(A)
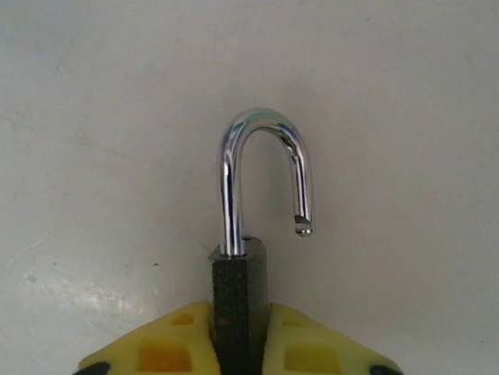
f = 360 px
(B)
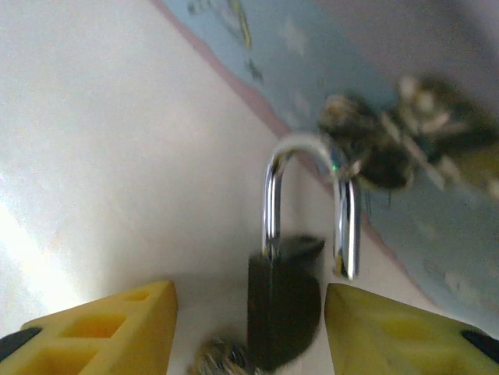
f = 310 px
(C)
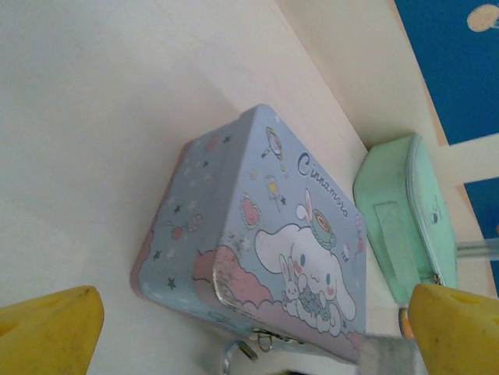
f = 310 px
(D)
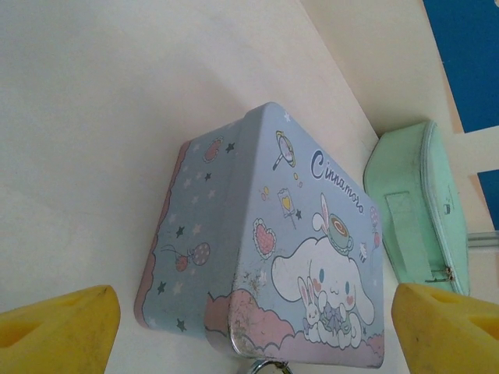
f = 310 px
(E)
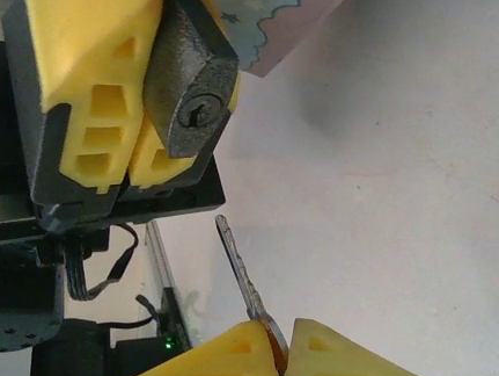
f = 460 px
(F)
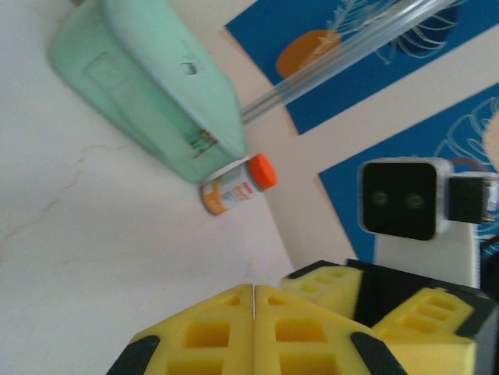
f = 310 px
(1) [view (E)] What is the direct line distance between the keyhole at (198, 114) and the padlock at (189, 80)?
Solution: around 1.1 cm
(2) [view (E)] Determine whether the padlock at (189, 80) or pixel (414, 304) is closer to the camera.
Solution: the padlock at (189, 80)
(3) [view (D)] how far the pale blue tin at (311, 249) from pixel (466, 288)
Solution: around 45.4 cm
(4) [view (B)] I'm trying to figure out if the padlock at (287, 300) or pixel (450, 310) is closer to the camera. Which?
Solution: the padlock at (287, 300)
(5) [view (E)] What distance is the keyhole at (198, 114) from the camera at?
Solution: around 11.1 cm
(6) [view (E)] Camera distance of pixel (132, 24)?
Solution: around 10.4 cm
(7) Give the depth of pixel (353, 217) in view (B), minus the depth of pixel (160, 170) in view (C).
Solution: -14.0 cm
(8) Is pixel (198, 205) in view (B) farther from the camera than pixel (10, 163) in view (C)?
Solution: no
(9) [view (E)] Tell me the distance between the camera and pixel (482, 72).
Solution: around 12.4 cm
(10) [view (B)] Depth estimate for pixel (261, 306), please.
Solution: around 8.3 cm
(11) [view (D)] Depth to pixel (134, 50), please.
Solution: around 19.6 cm
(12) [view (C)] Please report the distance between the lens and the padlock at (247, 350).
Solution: around 23.7 cm
